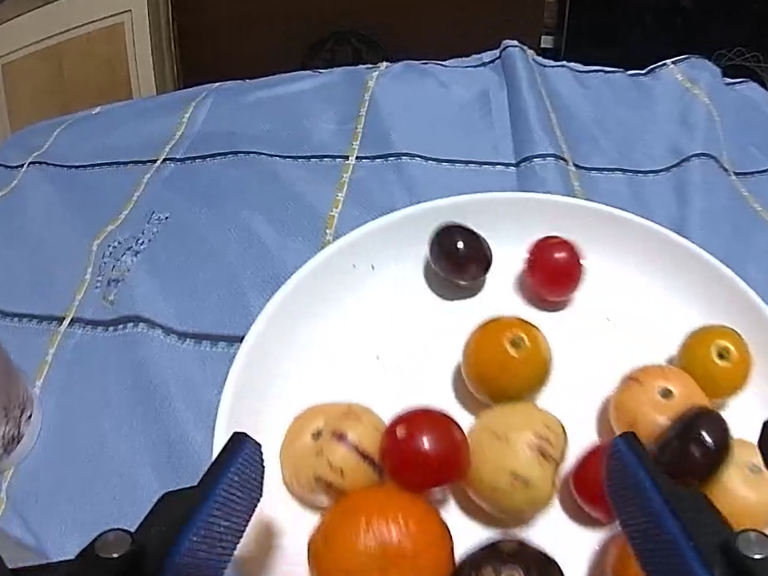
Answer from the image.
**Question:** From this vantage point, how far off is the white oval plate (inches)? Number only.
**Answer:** 9

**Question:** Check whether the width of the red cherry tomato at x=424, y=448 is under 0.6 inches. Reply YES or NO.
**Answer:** NO

